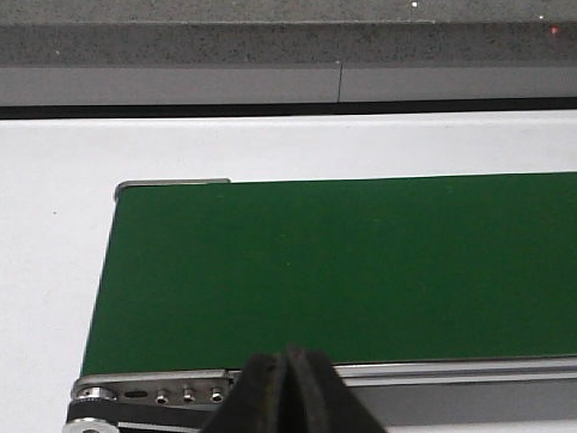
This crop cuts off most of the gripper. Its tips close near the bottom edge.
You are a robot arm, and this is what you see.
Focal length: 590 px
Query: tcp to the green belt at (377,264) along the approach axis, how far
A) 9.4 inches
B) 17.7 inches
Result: A
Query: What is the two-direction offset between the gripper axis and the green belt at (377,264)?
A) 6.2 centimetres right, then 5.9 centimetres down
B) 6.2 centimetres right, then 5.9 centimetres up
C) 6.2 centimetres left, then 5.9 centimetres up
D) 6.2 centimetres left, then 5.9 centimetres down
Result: A
